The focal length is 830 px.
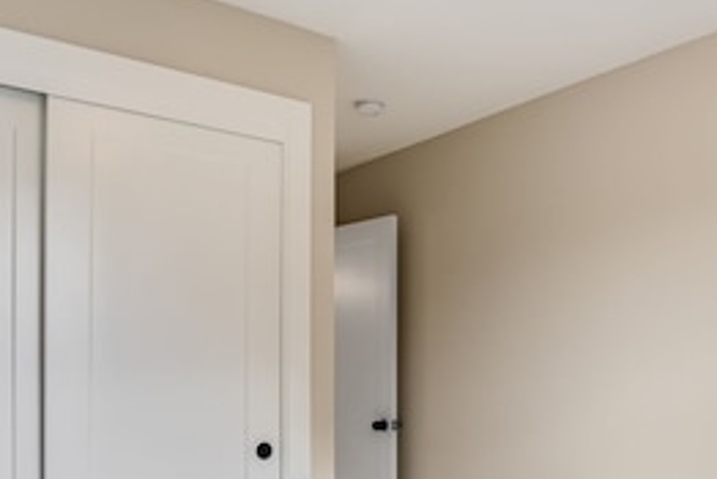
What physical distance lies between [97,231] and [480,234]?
6.33ft

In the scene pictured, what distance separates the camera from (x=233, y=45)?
322 centimetres

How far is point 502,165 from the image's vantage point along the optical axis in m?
4.10

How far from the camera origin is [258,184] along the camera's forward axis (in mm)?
3176

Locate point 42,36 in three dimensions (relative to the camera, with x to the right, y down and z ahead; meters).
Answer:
(-0.92, -0.58, 2.87)

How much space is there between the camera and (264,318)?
10.2 ft

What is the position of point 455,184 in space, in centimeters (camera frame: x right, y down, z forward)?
(52, -27, 437)

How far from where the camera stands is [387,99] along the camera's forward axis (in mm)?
4058

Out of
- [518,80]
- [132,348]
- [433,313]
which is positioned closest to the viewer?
[132,348]

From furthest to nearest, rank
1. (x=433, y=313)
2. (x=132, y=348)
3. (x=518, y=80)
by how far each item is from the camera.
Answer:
(x=433, y=313) → (x=518, y=80) → (x=132, y=348)

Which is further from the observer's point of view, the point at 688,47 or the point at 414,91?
the point at 414,91

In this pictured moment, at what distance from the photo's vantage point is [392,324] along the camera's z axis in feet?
14.7

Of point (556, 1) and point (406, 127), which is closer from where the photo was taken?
point (556, 1)

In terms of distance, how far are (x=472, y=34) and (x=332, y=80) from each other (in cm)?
56

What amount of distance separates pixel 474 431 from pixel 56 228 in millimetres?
2166

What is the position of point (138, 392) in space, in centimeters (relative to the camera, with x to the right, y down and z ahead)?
(-70, 52, 285)

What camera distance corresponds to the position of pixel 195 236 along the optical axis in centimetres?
303

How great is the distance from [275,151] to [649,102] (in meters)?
1.50

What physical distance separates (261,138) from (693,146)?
1.63 metres

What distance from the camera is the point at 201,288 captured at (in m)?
3.01

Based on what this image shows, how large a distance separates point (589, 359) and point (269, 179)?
1515mm

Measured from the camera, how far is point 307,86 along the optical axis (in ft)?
11.0

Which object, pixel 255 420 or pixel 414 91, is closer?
pixel 255 420
